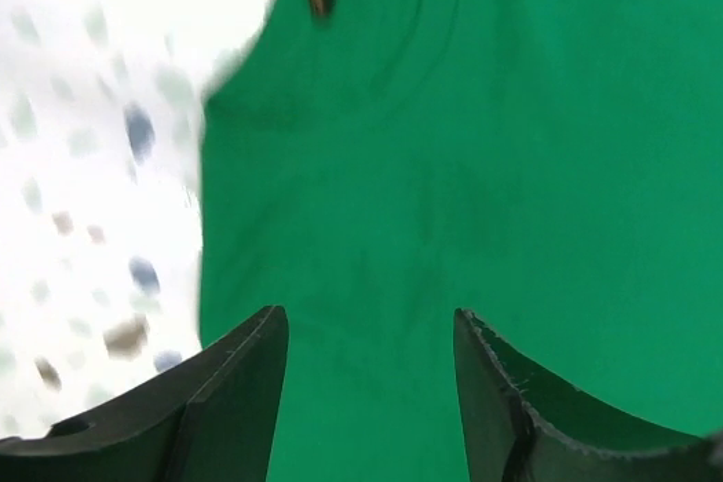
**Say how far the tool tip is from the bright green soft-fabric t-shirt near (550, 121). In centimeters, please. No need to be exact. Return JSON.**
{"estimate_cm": 18}

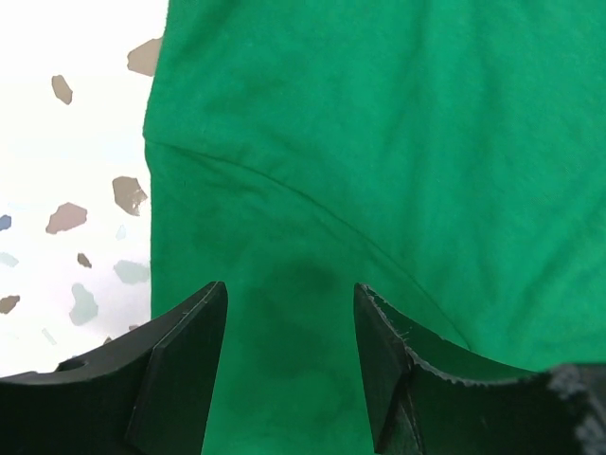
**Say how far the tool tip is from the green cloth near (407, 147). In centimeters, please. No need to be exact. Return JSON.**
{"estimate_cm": 9}

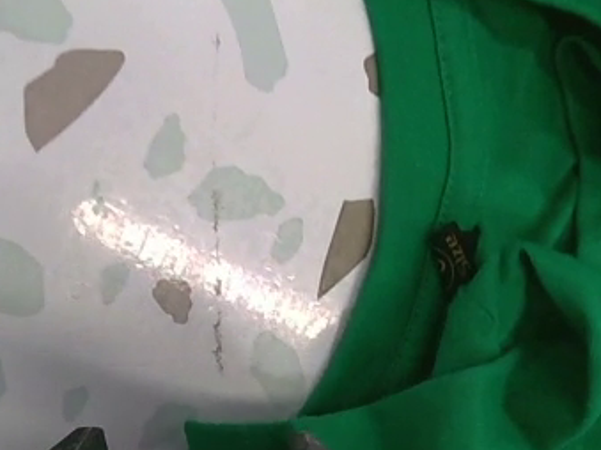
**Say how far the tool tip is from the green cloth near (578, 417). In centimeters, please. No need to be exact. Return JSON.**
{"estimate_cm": 8}

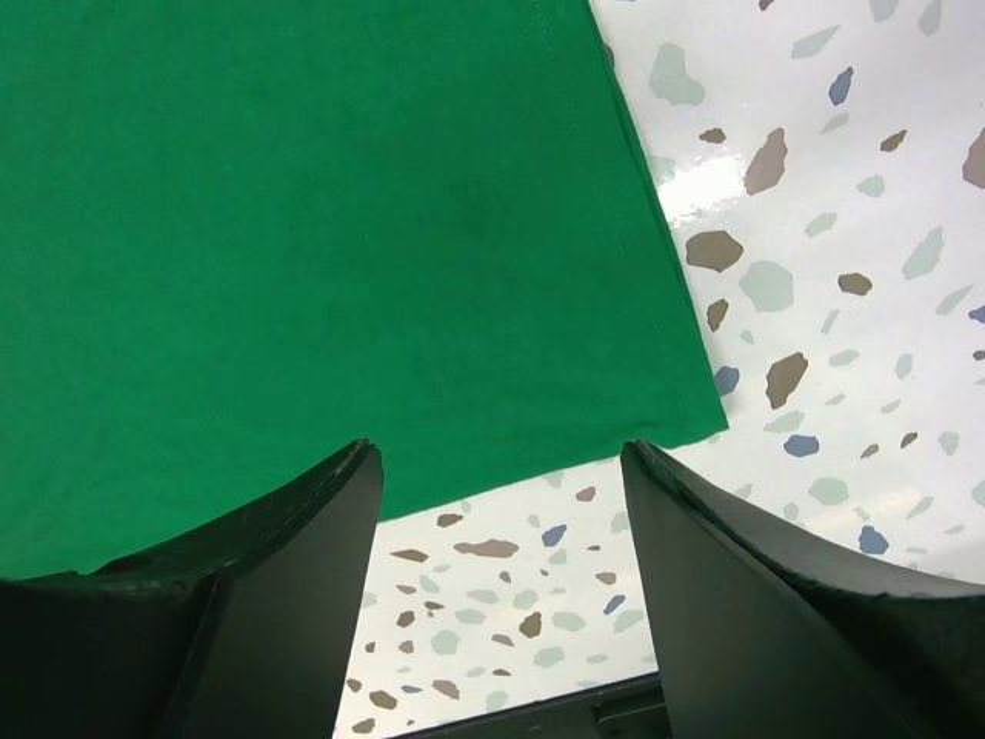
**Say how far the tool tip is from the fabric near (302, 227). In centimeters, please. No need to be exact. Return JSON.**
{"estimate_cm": 13}

